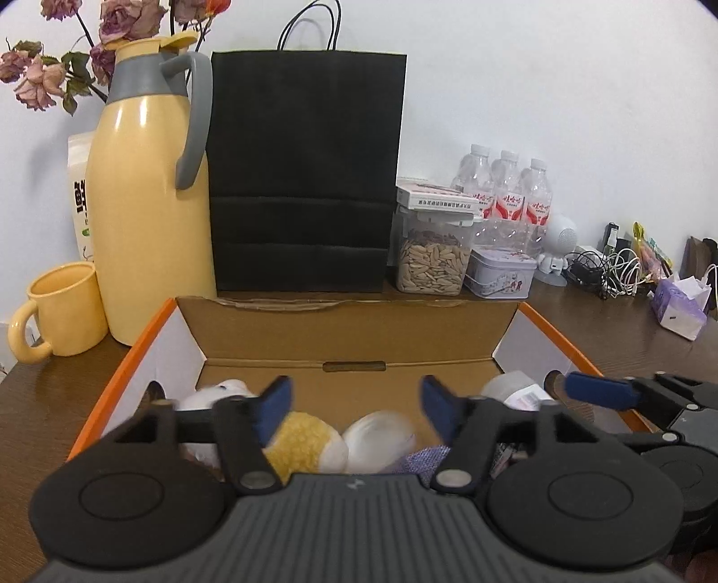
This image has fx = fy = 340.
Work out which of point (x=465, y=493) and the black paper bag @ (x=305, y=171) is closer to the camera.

point (x=465, y=493)

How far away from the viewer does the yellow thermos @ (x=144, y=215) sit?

9.9 inches

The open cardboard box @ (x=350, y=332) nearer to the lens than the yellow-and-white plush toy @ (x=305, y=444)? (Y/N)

N

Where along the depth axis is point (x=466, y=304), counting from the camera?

11.8 inches

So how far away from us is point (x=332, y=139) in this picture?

15.0 inches

